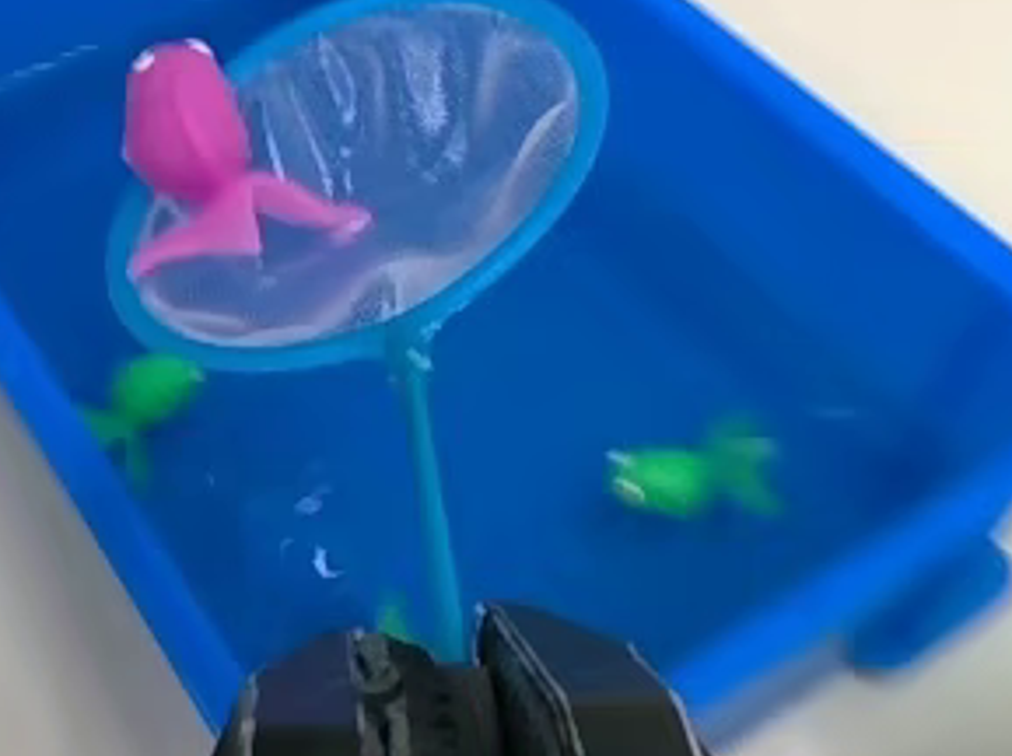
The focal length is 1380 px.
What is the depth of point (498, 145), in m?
0.199
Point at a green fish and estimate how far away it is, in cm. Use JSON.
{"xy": [667, 481], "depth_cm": 31.2}
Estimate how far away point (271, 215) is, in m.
0.212
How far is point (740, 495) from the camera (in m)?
0.315
